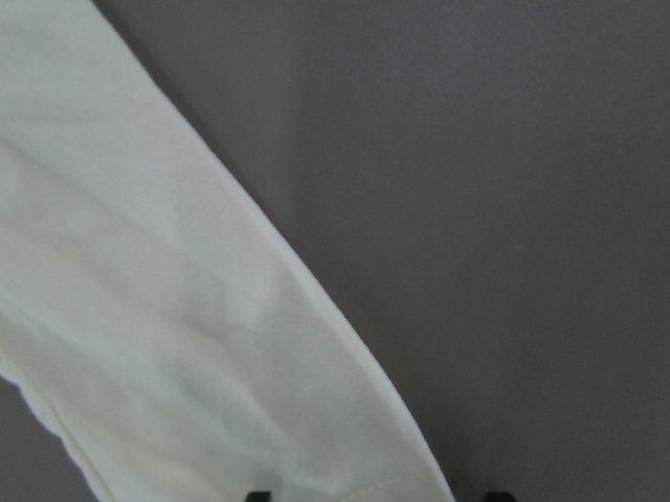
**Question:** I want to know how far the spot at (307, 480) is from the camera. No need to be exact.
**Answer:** 6 inches

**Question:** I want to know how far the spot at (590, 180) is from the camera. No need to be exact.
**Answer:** 5 inches

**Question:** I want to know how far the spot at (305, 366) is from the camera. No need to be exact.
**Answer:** 6 inches

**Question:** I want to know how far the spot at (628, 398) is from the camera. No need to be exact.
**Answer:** 6 inches

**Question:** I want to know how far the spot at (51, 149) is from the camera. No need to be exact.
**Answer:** 6 inches

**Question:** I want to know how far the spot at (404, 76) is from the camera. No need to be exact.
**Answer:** 6 inches

